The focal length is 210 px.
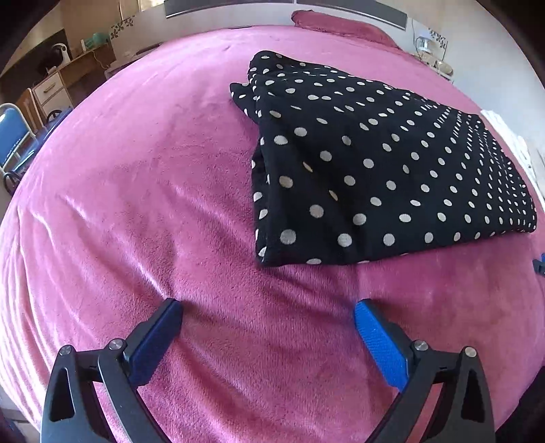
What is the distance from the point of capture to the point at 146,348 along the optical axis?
68 millimetres

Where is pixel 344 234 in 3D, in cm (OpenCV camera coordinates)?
(5.0, -0.1, 13.2)

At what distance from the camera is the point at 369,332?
3.64 inches

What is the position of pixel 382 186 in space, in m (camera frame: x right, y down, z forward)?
(0.088, -0.037, 0.142)

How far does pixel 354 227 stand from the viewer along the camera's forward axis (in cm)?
13.5

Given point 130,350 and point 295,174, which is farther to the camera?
point 295,174

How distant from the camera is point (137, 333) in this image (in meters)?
0.073

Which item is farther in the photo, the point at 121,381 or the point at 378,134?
the point at 378,134

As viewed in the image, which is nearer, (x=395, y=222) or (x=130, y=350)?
(x=130, y=350)

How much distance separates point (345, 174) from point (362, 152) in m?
0.030

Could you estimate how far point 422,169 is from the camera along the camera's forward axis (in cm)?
14.5

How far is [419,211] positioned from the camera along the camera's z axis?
0.435ft

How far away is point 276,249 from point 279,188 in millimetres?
39

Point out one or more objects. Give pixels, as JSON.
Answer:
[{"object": "pink pillow", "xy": [340, 24]}, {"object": "pink bed cover", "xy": [136, 204]}, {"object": "blue chair", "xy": [13, 136]}, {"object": "nightstand", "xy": [433, 57]}]

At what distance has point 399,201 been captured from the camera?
137 mm

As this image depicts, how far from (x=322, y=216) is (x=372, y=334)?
0.078 m

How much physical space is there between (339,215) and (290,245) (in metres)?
0.040

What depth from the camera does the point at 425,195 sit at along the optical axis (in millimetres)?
138
